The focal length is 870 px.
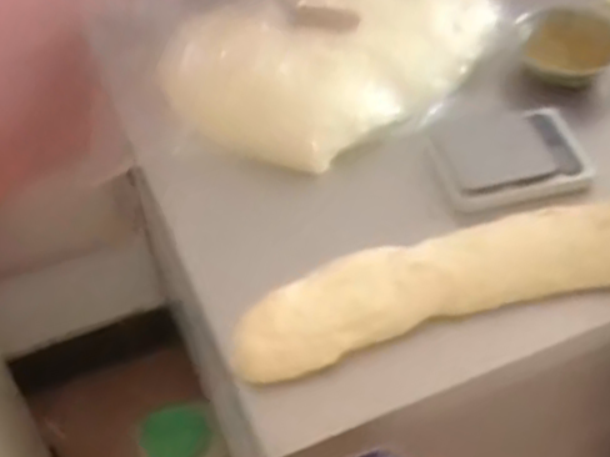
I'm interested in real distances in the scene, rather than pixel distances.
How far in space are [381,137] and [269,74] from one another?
0.577 ft

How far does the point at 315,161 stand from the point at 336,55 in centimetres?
16.4

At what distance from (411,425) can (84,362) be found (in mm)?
844

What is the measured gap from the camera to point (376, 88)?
1.128 metres

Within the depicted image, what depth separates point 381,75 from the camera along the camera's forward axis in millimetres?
1139

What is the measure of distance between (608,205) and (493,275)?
18.8 centimetres

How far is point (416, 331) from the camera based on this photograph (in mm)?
896

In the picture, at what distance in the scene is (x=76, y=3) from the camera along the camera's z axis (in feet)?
4.412

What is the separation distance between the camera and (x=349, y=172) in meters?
1.100

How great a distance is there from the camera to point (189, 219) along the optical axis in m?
1.225

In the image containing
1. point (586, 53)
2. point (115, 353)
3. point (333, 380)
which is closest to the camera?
point (333, 380)

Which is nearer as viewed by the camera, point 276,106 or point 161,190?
point 276,106

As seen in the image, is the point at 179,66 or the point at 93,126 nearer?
the point at 179,66

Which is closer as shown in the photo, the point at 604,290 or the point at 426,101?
the point at 604,290

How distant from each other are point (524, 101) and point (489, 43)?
10.6cm

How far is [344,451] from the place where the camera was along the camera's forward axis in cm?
87.8

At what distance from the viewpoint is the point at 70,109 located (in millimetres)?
1439

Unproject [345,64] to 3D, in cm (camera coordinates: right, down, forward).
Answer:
(5.3, -21.6, 113.6)

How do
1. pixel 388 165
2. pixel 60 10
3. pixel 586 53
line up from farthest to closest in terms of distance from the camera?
pixel 60 10, pixel 586 53, pixel 388 165

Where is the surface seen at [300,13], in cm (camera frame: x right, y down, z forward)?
(-0.6, -28.7, 115.1)

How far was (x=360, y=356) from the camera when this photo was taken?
0.884 metres

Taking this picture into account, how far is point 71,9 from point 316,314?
0.742 metres

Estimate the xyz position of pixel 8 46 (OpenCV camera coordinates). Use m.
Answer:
(-0.459, -0.282, 1.362)
